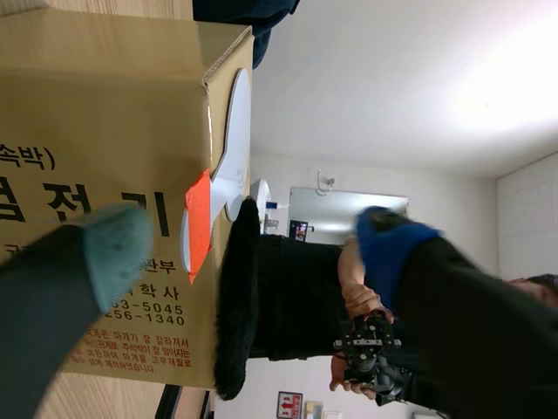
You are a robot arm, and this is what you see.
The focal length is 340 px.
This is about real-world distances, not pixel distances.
| Euclidean the spot at pixel (497, 258)–the spot at pixel (207, 217) | 2.74 m |
| farther from camera (the spot at pixel (318, 209) vs the spot at pixel (207, 217)) | the spot at pixel (318, 209) |
| dist the spot at pixel (271, 100) to the spot at pixel (517, 201) | 1.72 m |
| the spot at pixel (517, 201) vs the spot at pixel (271, 100) closest | the spot at pixel (271, 100) |
| distance camera to the spot at pixel (409, 164) | 2.37 m |
| direct distance the spot at pixel (409, 164)–the spot at pixel (335, 37) | 1.35 m |
| camera depth of the spot at pixel (497, 258) | 2.36 m |
| distance camera to the spot at pixel (335, 37) | 1.25 m |
